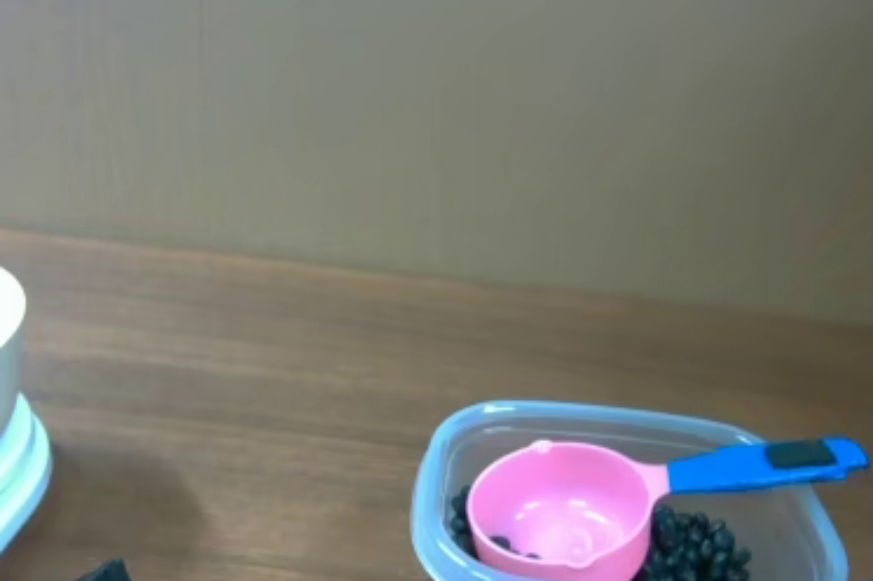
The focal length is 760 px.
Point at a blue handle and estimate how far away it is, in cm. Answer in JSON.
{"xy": [787, 462], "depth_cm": 30.2}
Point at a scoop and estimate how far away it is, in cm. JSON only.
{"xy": [565, 497], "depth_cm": 32.3}
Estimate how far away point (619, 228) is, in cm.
61.7
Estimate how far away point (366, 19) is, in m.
0.545
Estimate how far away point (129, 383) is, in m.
0.443
